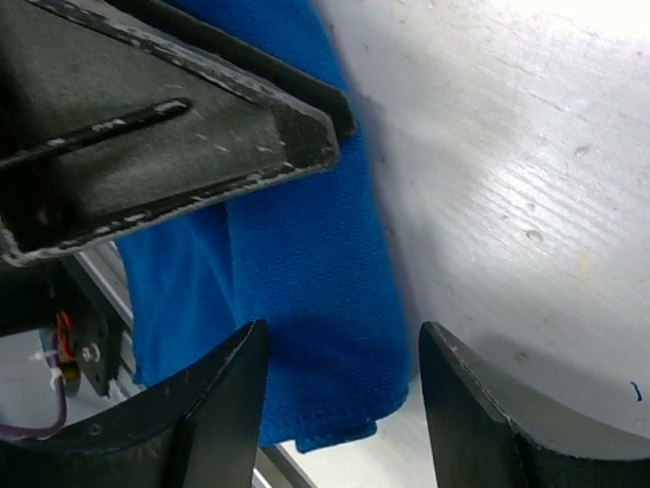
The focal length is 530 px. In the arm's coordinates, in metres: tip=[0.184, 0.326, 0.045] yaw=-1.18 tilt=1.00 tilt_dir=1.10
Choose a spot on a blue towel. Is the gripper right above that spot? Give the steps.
Blue towel: at (291, 255)
Going straight down, the gripper lands at: (368, 326)
Offset right in the image ≈ -0.019 m
Offset up in the image ≈ 0.021 m
Image right, in the arm's axes = (cos(yaw), sin(yaw)) = (cos(-1.18), sin(-1.18)) = (0.381, -0.925)
Image up, in the arm's axes = (-sin(yaw), cos(yaw)) = (0.925, 0.381)
Move = offset right × image right + offset up × image up = -0.019 × (0.381, -0.925) + 0.021 × (0.925, 0.381) = (0.012, 0.026) m
New position = tip + move = (0.184, 0.326) + (0.012, 0.026) = (0.196, 0.352) m
Distance to move = √(0.012² + 0.026²) = 0.029 m
Lined up (within 0.02 m)? 0.029 ≥ 0.02, so no
